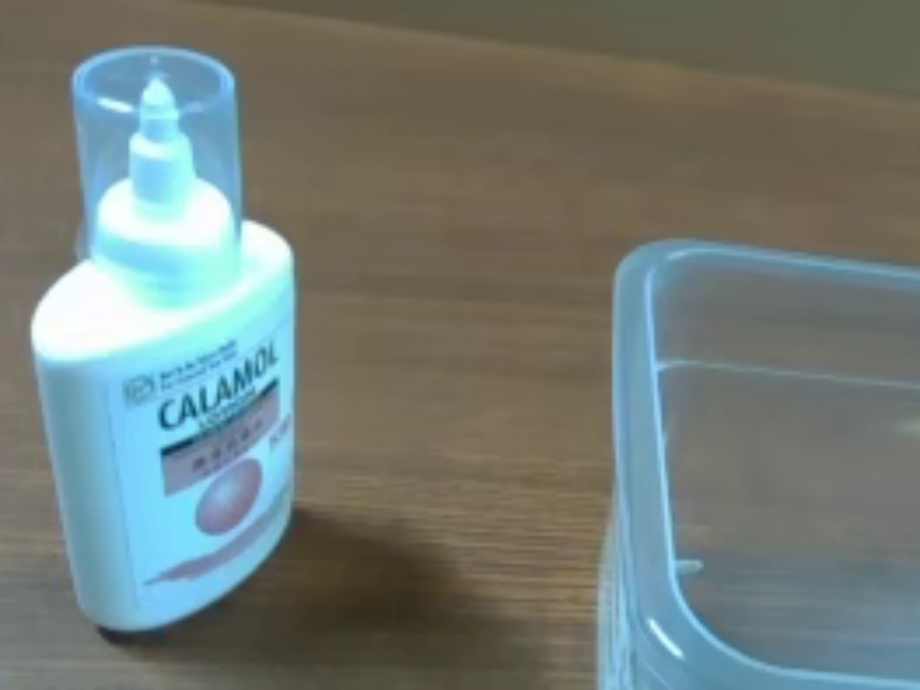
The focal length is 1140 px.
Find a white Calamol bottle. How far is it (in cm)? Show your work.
Position in the image: (166, 320)
Edges: (33, 341), (292, 341)
Apparent size = 292 - 33 = 259 px
True size ~ 5.5 cm
Depth = focal length * true size / apparent size = 1140 * 5.5 / 259 = 24.2 cm
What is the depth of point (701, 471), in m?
0.31
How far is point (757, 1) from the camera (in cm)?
58.1
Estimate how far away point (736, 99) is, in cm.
57.9
